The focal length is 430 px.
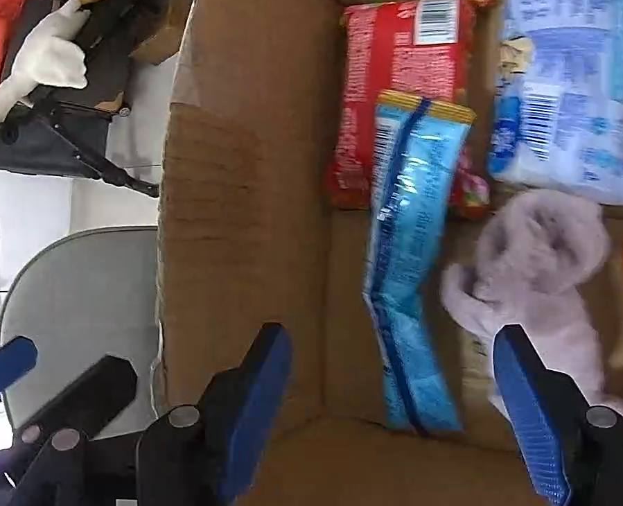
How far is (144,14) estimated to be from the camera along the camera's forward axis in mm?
1435

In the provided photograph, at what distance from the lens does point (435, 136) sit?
148 mm

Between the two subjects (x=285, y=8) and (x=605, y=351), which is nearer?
(x=605, y=351)

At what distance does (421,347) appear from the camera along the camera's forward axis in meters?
0.174

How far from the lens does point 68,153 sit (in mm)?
1516

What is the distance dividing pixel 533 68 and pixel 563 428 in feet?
0.449

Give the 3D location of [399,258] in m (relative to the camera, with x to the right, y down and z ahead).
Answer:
(0.035, 0.002, 0.169)

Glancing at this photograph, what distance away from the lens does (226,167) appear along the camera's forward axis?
173 mm

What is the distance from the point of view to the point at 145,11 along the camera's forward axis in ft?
4.688

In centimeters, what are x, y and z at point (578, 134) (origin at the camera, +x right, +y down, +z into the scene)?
(9.5, -4.2, 12.8)

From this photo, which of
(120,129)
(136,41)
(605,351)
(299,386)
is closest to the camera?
(605,351)

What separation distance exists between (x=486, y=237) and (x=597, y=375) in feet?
0.230

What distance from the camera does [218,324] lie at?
0.176 m

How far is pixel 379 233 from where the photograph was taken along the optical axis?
0.167 m

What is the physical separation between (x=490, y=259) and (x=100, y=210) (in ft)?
6.397

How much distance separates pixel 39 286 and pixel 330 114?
0.284 m

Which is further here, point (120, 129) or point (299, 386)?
point (120, 129)

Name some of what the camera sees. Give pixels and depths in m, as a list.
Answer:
- cardboard box (269, 85): 0.184 m
